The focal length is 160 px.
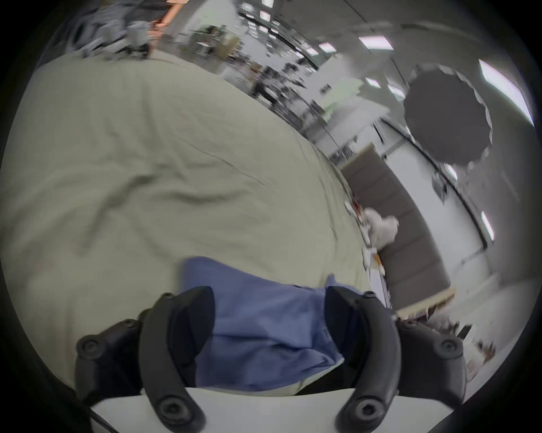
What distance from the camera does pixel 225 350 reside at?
11.7 centimetres

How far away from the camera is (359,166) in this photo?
1.09m

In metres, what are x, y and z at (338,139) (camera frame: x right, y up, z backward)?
(1.303, 1.511, -2.701)

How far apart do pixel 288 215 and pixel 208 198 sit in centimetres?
17.7

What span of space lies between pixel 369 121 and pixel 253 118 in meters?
2.73

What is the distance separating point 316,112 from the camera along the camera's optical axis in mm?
3191

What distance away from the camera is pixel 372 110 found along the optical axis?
217.2cm

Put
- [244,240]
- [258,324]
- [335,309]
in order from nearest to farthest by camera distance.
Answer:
[335,309] → [258,324] → [244,240]

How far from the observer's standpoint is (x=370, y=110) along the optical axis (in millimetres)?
2237

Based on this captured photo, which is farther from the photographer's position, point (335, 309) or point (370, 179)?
point (370, 179)

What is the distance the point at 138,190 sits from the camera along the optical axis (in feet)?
0.47

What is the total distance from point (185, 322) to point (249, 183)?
265 millimetres

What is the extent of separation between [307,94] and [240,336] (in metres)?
5.98

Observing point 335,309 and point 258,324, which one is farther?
point 258,324

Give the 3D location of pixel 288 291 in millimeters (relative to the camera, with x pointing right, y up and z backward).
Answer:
(24, -108, -215)

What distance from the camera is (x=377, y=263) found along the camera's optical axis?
2.396ft

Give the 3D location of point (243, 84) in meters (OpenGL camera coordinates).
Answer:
(-0.753, 3.563, -3.306)

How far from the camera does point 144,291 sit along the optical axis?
0.340ft

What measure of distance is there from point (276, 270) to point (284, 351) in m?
0.12

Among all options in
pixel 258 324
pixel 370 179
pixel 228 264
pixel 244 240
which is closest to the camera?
pixel 258 324

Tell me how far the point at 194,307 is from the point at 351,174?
131.1 centimetres

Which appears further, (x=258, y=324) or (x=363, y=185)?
(x=363, y=185)

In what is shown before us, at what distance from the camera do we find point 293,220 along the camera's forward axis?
1.111 ft
